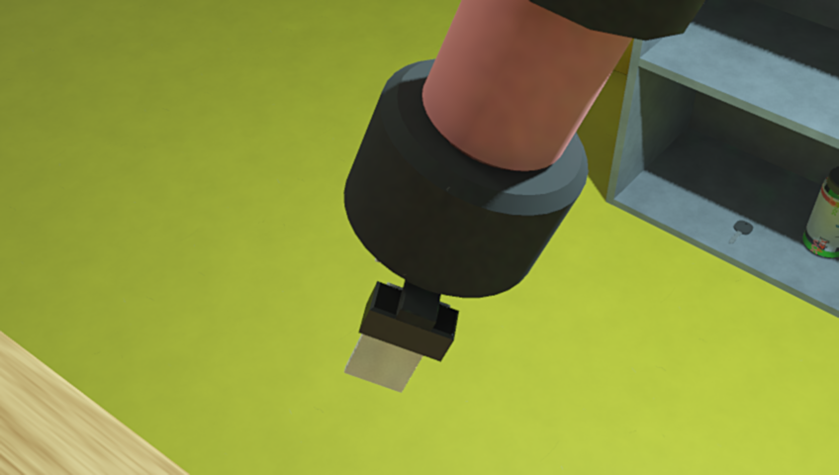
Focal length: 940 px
1. From the camera, how far is pixel (446,312)? (Unit: cm) Roughly is fine. Leave out the unit.
32
2. What is the distance between the camera and pixel (358,357)? (Unit: cm) Roughly is fine. Leave out the unit.
34
3. If I'm looking through this camera, how far away is pixel (557,242)? (Unit: cm) Roughly is fine. Leave out the unit.
147
4. does pixel (358,166) exceed 60 cm in distance from the camera
Write 1 for yes and 0 for no.
0
